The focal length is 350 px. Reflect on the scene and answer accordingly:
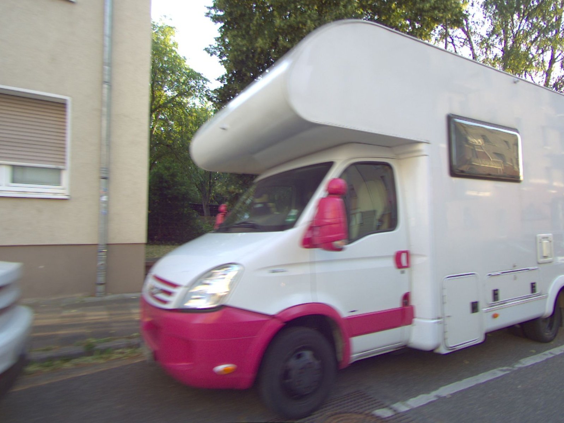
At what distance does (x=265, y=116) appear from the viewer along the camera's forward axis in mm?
2619

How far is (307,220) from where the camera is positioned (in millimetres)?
2368

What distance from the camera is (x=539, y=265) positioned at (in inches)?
172

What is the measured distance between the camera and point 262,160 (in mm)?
4141

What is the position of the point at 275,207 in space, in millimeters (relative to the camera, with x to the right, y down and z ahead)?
(-55, -28, 2740)

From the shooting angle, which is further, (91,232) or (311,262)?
(91,232)

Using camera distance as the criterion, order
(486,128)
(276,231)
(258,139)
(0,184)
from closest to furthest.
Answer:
(276,231) < (258,139) < (486,128) < (0,184)

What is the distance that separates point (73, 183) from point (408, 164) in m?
5.14

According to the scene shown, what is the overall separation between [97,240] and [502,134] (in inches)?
238

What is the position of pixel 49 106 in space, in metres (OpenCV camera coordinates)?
(-3.87, -1.67, 5.62)

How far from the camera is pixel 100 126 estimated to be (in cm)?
575

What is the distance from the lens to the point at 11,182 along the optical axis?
5350mm

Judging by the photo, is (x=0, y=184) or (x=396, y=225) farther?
(x=0, y=184)

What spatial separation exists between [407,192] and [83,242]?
5.10m

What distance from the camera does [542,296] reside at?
4.27m

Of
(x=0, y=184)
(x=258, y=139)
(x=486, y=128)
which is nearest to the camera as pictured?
(x=258, y=139)

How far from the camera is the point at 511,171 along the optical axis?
421 cm

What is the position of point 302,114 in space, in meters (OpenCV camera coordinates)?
(0.15, -0.68, 2.55)

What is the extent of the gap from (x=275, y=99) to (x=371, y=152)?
49.0 inches

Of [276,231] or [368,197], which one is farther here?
[368,197]

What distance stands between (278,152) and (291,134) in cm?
47

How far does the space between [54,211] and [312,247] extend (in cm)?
491

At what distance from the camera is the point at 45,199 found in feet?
17.5
